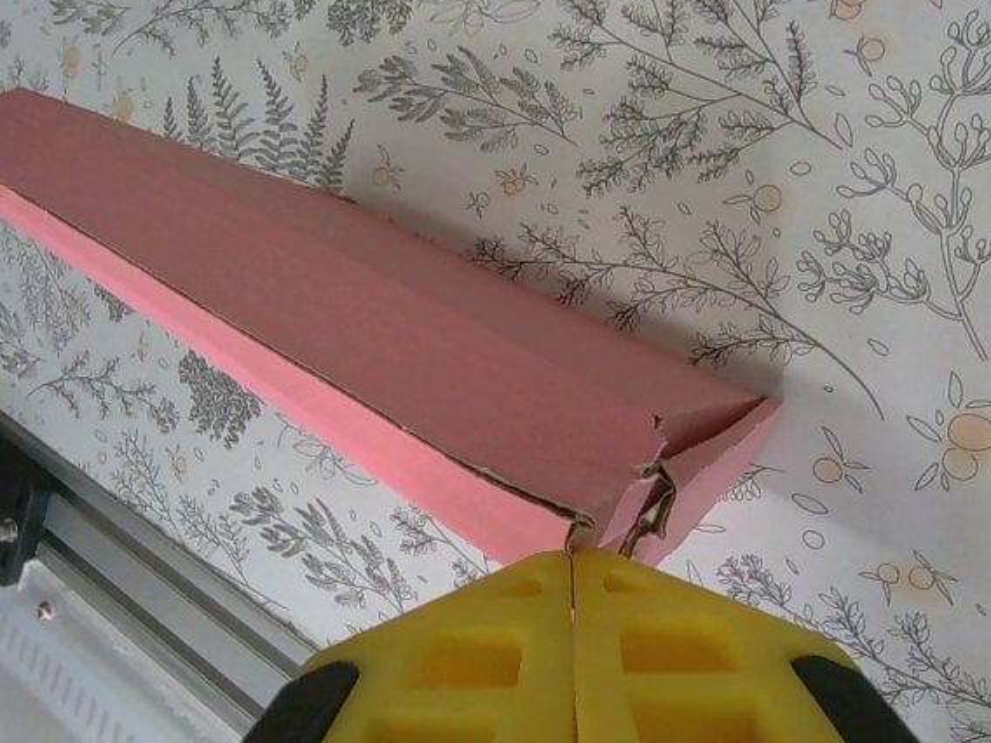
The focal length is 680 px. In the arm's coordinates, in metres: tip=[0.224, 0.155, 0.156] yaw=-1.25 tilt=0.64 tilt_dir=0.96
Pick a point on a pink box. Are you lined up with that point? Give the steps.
Pink box: pixel (541, 429)
Spot straight below the gripper: (644, 530)
Offset right in the picture ≈ -0.013 m
Offset up in the picture ≈ 0.019 m
Picture right, in the arm's axes = (cos(yaw), sin(yaw)) = (cos(-1.25), sin(-1.25)) = (0.315, -0.949)
Picture up, in the arm's axes = (-sin(yaw), cos(yaw)) = (0.949, 0.315)
Move = offset right × picture right + offset up × picture up = -0.013 × (0.315, -0.949) + 0.019 × (0.949, 0.315) = (0.014, 0.018) m
New position = tip + move = (0.224, 0.155) + (0.014, 0.018) = (0.238, 0.173) m
Distance to move = √(0.014² + 0.018²) = 0.023 m
Lined up (within 0.02 m)? 0.023 ≥ 0.02, so no
